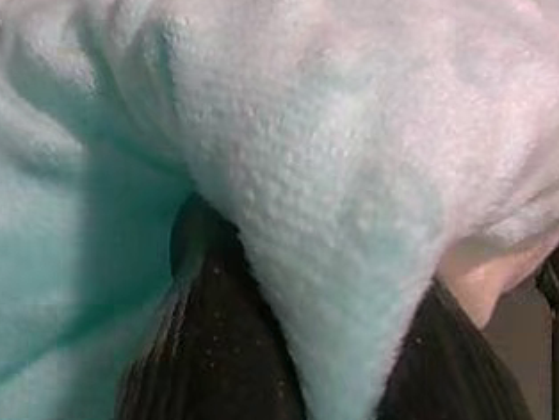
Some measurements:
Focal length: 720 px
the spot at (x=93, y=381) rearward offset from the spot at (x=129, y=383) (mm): 36
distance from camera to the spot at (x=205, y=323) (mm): 64
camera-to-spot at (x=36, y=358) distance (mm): 102
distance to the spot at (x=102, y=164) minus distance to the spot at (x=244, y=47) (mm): 24
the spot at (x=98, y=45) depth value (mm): 106
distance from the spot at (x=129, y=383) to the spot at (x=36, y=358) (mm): 44
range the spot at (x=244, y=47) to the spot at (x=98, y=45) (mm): 34
